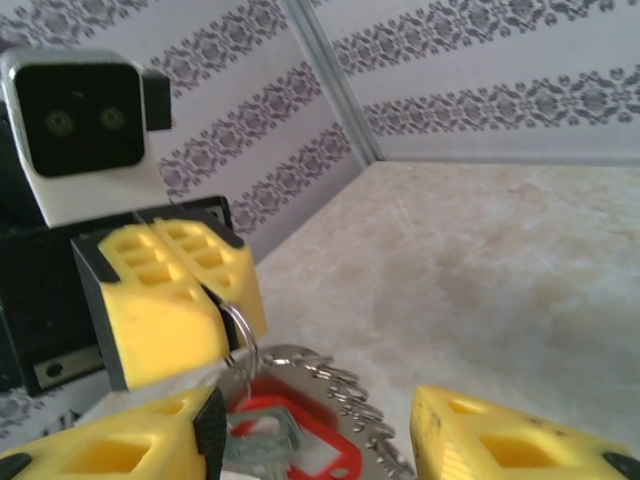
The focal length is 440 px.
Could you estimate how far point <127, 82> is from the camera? 16.6 centimeters
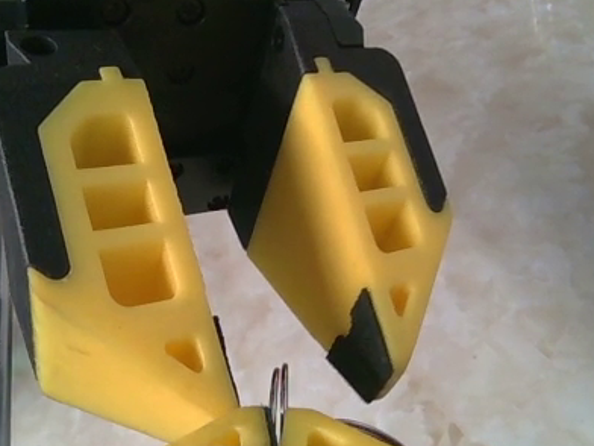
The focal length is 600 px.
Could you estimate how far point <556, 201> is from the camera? 40.9 centimeters
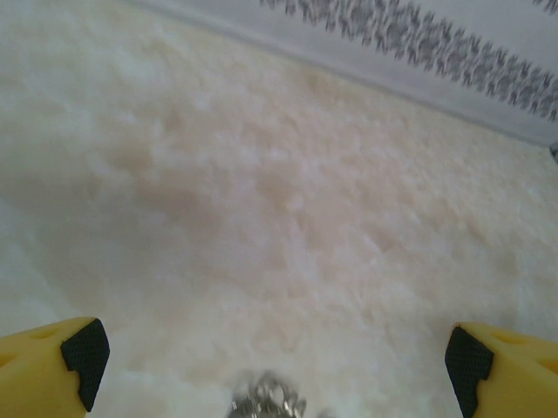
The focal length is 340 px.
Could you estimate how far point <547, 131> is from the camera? 68.1 centimeters
